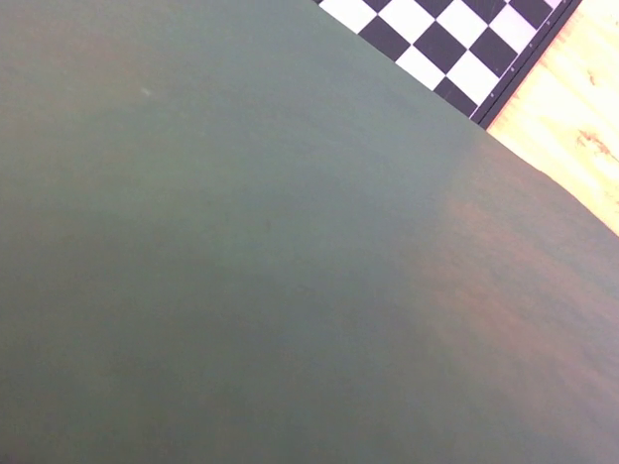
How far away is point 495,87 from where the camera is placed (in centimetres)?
34.1

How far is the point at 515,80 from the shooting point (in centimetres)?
34.8

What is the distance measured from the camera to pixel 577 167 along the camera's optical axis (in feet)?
1.19

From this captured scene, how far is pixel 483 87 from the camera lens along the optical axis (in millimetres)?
337

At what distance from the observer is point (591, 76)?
15.49 inches

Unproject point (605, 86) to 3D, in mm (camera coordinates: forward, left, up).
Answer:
(395, -280, 137)

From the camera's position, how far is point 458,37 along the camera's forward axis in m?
0.34

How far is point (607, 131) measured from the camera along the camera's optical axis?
0.38m

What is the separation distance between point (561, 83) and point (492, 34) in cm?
8.7

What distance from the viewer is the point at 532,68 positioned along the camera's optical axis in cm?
35.9

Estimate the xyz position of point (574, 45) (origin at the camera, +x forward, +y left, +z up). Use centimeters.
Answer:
(39.7, -25.2, 17.7)

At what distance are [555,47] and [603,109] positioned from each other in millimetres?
73

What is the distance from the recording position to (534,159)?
13.87 inches

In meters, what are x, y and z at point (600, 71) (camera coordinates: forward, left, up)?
(0.398, -0.278, 0.153)
